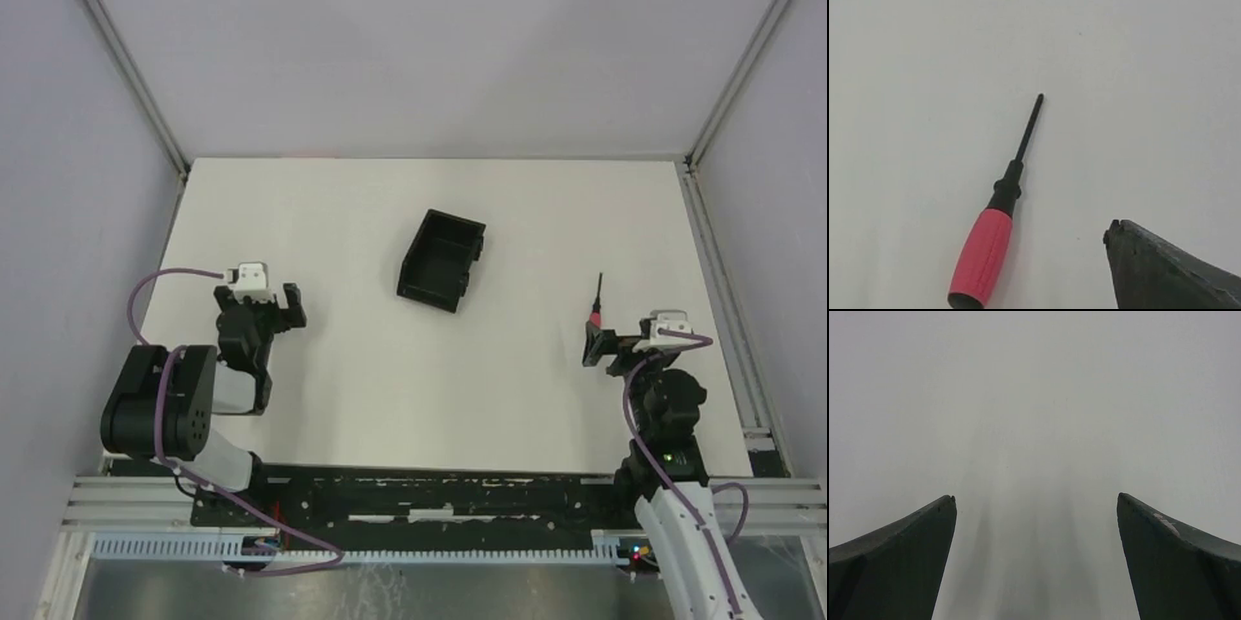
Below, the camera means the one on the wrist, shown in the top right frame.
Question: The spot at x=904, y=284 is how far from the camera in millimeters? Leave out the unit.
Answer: 272

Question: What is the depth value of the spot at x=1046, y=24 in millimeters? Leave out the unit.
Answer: 412

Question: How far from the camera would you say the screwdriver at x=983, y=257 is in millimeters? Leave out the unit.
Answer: 262

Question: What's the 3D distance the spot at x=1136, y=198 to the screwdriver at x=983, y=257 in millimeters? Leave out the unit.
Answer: 105

